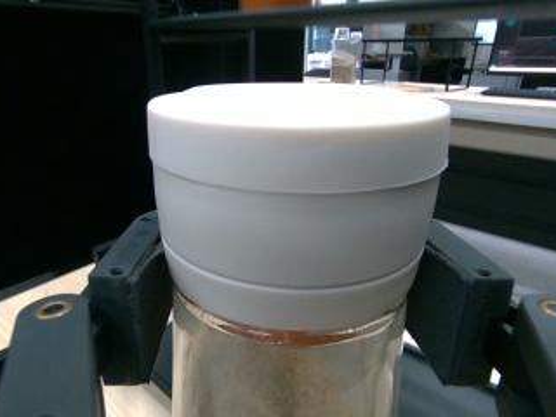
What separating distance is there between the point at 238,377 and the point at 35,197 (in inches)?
53.94

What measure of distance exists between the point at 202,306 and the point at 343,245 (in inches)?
1.14

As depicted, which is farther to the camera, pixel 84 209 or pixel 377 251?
pixel 84 209

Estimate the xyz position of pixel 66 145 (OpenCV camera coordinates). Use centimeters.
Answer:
(-71.5, -21.5, 122.3)

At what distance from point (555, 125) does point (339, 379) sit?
5.078 feet

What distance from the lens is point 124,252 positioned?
0.076 m

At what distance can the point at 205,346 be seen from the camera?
7.3 cm

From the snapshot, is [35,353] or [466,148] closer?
[35,353]

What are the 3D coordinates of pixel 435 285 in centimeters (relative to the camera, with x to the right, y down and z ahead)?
(3.3, 1.6, 8.2)

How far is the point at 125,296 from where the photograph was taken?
6.8 cm

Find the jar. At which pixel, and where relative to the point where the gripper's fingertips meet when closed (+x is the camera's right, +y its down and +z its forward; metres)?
(289, 374), offset (0.002, 0.024, -0.043)

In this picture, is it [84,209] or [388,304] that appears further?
[84,209]

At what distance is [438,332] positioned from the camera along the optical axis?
8.2 centimetres

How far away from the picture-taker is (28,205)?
3.857ft

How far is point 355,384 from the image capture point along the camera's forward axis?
7.4 centimetres

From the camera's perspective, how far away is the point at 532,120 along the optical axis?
133.6 centimetres

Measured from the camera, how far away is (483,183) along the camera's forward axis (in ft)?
4.854
